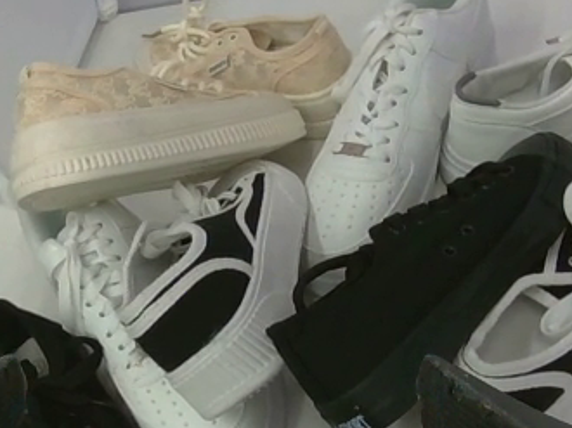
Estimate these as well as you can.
Starting at the black shoe seen at (439, 264) in the picture, which direction, left or right, leads horizontally to the beige shoe seen at (103, 134)?
[a] right
[b] left
b
Which way should a wrist camera swing, left or right, to re-center its view from the black shoe seen at (439, 264) to the beige shoe seen at (103, 134)?
[a] left
[b] right
a
